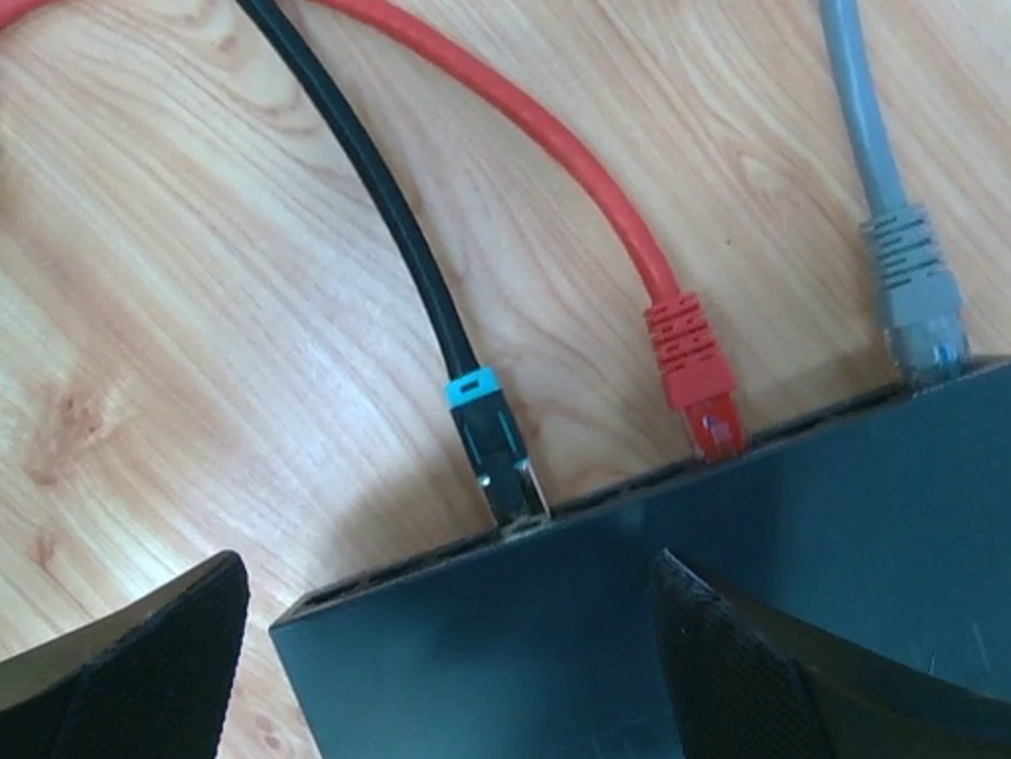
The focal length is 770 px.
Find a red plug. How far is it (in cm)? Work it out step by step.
Position in the image: (696, 374)
Edge pixels: (671, 301), (724, 460)
Size in the image = √((724 - 671)² + (460 - 301)²) = 168 px
Real size ≈ 3.3 cm
Depth = focal length × real size / size in the image = 770 × 3.3 / 168 = 15.1 cm
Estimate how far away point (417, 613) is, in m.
0.16
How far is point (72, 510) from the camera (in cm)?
19.0
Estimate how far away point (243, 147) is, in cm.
17.2
